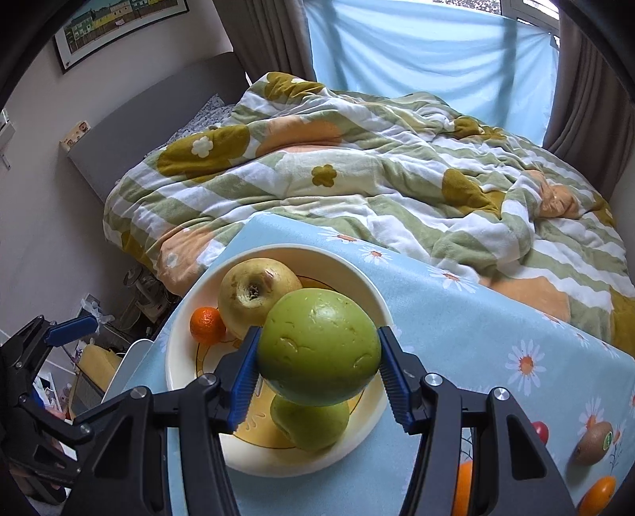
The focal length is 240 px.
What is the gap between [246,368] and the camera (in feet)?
0.283

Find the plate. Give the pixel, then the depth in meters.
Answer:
(380, 301), 0.183 meters

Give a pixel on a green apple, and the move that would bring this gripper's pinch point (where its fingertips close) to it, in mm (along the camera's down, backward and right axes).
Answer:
(319, 351), offset (-8, 44, -1)

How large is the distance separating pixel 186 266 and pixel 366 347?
585 millimetres

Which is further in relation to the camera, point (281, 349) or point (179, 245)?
point (179, 245)

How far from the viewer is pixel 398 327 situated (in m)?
0.205

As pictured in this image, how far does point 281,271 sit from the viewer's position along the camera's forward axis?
0.185 metres

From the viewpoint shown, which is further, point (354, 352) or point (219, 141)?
point (219, 141)

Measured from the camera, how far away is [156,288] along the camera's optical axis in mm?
1013

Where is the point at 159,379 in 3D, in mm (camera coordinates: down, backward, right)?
(119, -207, -174)

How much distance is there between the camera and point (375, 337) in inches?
3.88

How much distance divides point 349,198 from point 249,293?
1.471ft

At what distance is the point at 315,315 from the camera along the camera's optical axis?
0.092 metres

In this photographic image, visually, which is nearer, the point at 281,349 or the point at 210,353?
the point at 281,349

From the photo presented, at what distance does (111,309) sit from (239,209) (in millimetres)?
995

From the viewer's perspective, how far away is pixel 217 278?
0.229 meters

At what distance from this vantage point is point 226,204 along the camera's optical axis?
0.631 metres

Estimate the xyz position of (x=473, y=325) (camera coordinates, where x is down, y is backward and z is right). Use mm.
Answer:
(50, -191, 145)

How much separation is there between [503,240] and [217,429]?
0.487m
